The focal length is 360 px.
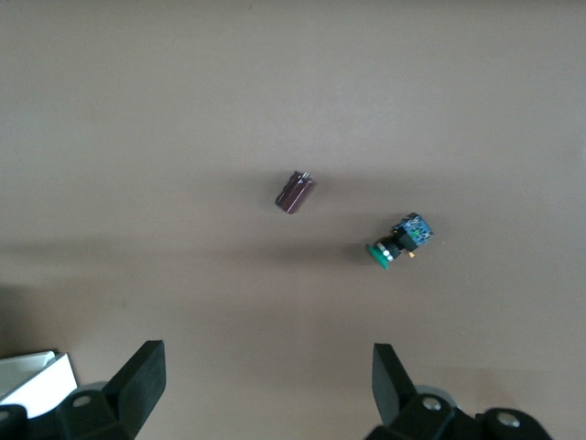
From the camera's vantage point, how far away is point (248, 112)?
463 millimetres

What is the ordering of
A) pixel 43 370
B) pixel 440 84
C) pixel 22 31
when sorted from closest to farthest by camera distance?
pixel 440 84 < pixel 22 31 < pixel 43 370

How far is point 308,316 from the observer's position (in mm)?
512

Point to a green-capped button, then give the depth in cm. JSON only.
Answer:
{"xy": [397, 240], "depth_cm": 46.1}

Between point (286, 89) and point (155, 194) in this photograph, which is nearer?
point (286, 89)

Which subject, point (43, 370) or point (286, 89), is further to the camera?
point (43, 370)

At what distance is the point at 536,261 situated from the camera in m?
0.467

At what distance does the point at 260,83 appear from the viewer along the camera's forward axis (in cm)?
45.5

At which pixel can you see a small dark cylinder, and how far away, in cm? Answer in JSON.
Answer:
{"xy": [295, 193], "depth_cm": 45.9}

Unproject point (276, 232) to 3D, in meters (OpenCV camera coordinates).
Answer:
(-0.027, 0.015, 0.492)

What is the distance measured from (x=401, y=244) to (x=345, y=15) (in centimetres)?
29.3

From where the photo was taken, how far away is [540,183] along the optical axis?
44.7 centimetres

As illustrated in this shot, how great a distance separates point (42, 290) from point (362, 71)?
568 millimetres

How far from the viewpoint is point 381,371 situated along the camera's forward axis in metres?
0.132

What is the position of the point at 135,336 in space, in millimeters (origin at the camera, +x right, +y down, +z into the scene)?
(-247, 179, 545)

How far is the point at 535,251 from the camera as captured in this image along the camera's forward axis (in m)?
0.464

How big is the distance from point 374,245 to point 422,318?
0.128 m

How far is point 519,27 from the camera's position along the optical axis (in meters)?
0.415

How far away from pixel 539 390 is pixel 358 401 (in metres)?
0.258
